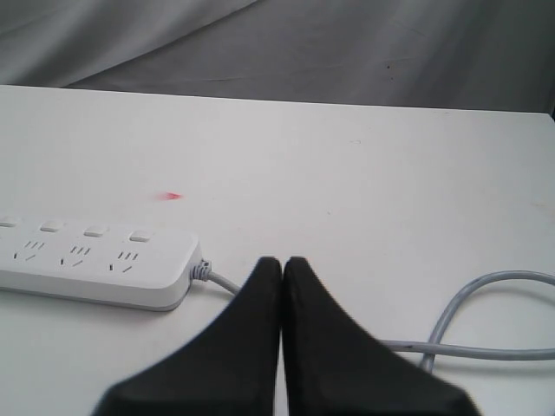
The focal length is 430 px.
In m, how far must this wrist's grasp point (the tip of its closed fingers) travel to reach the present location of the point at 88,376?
0.236

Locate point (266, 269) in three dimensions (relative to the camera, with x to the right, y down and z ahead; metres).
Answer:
(-0.003, 0.020, 0.108)

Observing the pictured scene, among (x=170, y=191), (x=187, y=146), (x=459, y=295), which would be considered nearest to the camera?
(x=459, y=295)

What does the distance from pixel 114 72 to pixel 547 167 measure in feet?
3.689

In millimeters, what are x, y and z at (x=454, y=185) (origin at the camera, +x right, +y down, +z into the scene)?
(202, -6, 487)

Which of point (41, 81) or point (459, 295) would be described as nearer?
point (459, 295)

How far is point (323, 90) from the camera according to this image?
122.9 cm

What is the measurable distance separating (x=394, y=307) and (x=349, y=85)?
3.156ft

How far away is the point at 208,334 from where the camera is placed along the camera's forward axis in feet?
0.251

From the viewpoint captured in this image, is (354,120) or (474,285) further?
(354,120)

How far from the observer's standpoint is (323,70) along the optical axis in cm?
119.7

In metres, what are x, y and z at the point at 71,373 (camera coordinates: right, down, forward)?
(-0.140, 0.125, 0.295)

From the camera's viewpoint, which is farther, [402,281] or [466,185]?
[466,185]

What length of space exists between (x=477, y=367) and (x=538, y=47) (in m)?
1.058

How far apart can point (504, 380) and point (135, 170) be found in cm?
42.4

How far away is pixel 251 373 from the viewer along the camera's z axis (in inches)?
2.41

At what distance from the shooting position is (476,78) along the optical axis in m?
1.153

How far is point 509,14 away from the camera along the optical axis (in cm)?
106.2

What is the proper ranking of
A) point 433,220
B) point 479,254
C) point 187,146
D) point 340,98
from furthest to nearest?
point 340,98 → point 187,146 → point 433,220 → point 479,254

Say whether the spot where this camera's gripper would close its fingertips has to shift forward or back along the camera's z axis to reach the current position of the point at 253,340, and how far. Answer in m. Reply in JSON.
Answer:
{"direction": "back", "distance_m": 0.046}

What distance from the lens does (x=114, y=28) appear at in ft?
3.855

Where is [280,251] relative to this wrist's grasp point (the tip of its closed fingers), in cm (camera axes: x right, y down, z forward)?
(0.2, 2.3, 27.5)

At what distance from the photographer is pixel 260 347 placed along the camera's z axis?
0.071 meters

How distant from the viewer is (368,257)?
388 mm

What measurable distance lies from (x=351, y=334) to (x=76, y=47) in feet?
4.375

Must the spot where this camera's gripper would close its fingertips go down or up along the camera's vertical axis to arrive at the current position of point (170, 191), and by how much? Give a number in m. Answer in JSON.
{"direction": "up", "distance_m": 0.032}

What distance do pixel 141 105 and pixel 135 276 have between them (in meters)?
0.416
